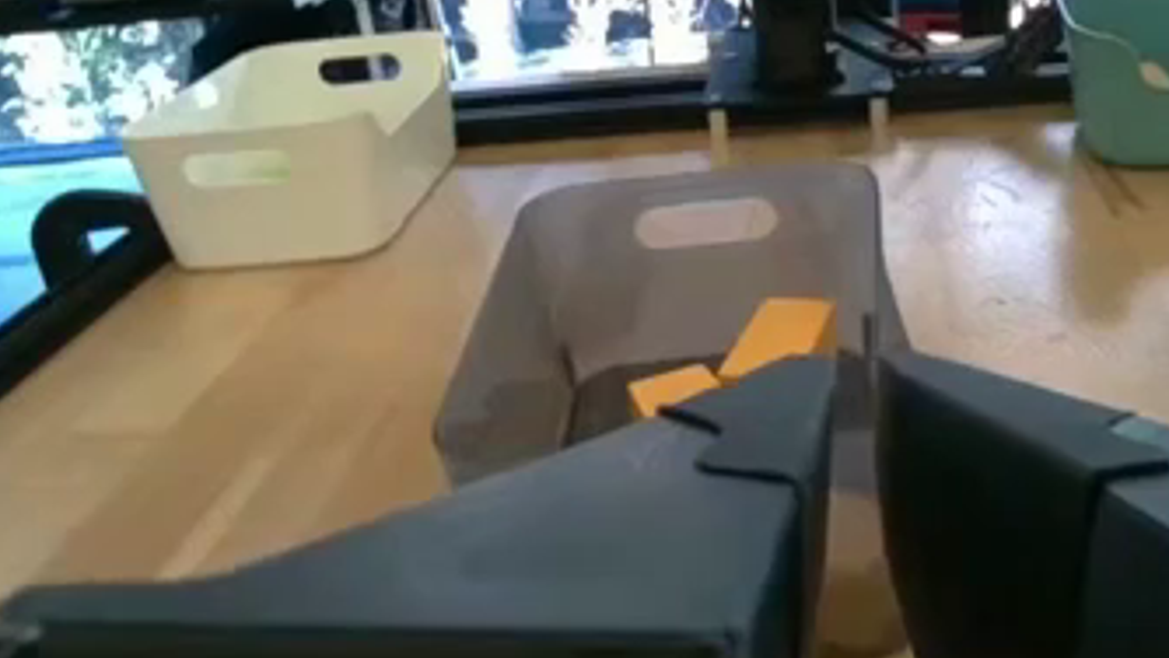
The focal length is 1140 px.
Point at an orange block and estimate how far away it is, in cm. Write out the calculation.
Position in the image: (789, 330)
Opposite edges: (736, 344), (834, 318)
Span in the image = √((834 - 736)² + (344 - 318)²) = 101 px
Actual span ≈ 3.9 cm
Distance from the camera = focal length · actual span / span in the image = 1140 · 3.9 / 101 = 44.0 cm
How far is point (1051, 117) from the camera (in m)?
0.73
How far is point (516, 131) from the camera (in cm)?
79.1
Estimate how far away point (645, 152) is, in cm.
74.4
